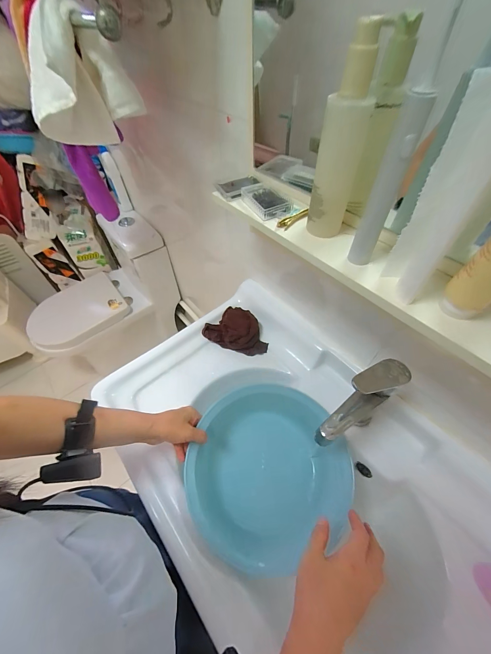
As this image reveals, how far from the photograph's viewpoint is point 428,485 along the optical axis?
45.5 centimetres

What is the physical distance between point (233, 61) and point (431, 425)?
75.7 centimetres

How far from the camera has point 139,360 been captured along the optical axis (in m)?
0.60

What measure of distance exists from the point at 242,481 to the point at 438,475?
34.2 centimetres

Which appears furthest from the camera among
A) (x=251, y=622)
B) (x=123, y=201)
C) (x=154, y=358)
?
(x=123, y=201)

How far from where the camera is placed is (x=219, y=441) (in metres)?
0.52

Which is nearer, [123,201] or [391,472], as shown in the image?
[391,472]

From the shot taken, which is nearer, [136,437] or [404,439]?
[136,437]

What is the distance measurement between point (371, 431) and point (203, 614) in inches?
15.09

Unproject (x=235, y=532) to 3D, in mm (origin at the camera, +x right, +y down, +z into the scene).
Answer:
(-17, 346, 444)

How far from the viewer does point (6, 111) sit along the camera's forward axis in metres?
1.33

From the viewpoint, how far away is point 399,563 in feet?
1.40

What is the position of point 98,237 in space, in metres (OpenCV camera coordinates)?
(-0.875, -0.534, 1.576)

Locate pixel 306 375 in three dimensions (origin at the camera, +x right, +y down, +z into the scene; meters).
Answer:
(0.138, 0.110, 0.592)

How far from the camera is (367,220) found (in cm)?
30.0

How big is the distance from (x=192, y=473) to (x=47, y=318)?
5.025 feet

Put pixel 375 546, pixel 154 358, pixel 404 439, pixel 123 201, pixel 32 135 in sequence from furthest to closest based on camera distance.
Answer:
pixel 32 135, pixel 123 201, pixel 154 358, pixel 404 439, pixel 375 546

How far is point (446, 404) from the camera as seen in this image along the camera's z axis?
0.45 m

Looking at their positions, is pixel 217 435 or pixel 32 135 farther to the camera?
pixel 32 135

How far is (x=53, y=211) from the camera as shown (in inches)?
61.06

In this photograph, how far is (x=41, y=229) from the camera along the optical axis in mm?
1562

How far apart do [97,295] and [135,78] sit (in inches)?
46.56

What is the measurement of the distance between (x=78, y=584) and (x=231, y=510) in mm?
326
